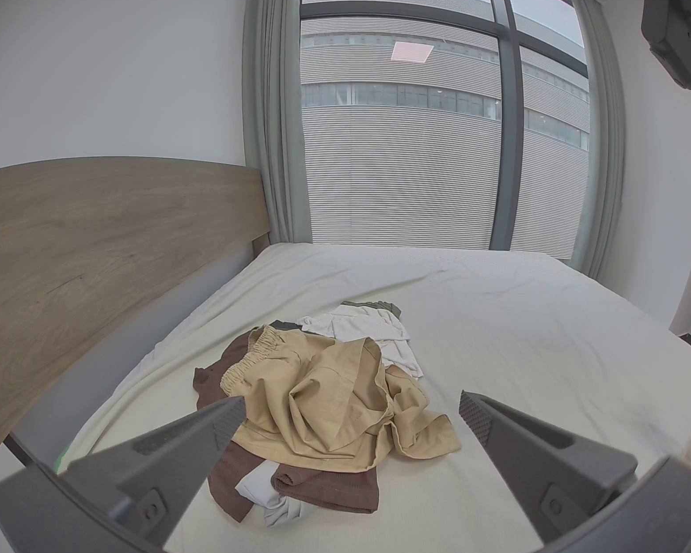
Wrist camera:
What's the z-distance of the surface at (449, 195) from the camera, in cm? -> about 143.1 centimetres
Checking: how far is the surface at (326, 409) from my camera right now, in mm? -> about 254 millimetres
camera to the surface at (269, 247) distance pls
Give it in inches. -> about 51.9 inches
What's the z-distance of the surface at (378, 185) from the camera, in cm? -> about 142.3 centimetres
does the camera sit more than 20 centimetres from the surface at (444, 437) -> yes
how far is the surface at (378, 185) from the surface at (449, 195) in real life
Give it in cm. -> about 49.6 centimetres
